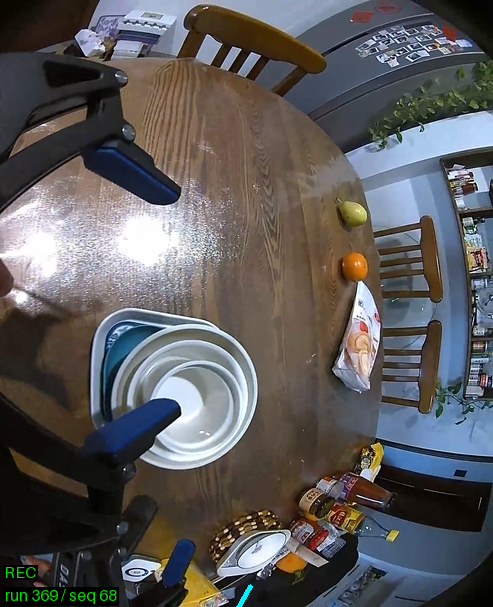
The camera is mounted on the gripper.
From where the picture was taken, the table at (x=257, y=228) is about 33 centimetres away.
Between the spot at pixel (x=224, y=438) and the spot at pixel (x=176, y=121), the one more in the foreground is the spot at pixel (x=224, y=438).
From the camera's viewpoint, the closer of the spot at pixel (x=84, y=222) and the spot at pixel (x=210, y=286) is the spot at pixel (x=84, y=222).
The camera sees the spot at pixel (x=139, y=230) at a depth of 23 centimetres.
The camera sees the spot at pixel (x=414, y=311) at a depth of 113 centimetres.
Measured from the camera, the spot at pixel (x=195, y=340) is 19 centimetres away.
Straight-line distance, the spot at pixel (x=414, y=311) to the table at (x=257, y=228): 129 centimetres.
